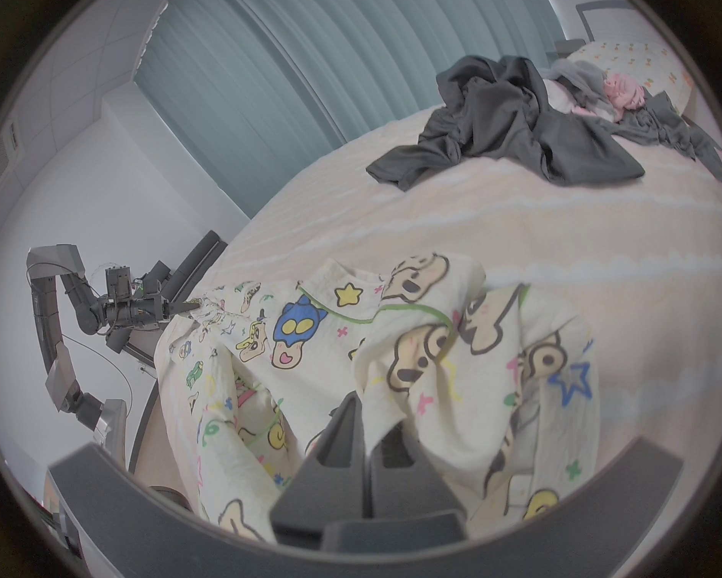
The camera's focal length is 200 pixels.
From where this photo was taken, how far away is the point at <290, 196>? Use centimetres.
71.5
From where this photo was taken, how far away is the point at <424, 176>? Use centimetres.
23.1
From where this photo was taken, how far away is the point at <266, 463>? Use centimetres.
8.9
From where this photo was taken, how far away is the point at <268, 448>? Use centimetres.
9.7
From where this photo was taken, how far away is the point at <456, 203>? Use centimetres.
16.9
